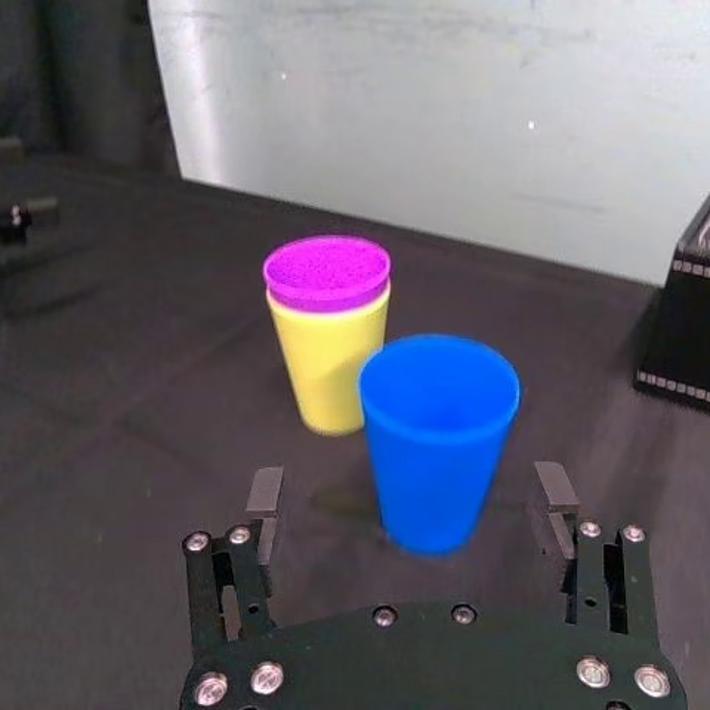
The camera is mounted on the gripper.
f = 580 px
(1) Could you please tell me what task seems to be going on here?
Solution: The gripper seems to be getting ready to pick up a cup, perhaps to stack it with the others.
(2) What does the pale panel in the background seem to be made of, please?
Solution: It seems to be made of metal, judging by its dull sheen.
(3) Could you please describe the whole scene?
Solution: A black two-fingered gripper reaches over a dark surface where several brightly coloured cups stand. Behind them is a pale, scuffed panel, and part of a black object shows at the right edge.
(4) I'm wondering whether the blue cup at [440, 440] is less wide than 30 millimetres.
Solution: nope
(5) What depth does the camera see the purple cup at [326, 272] at? In mm, please.
Solution: 316
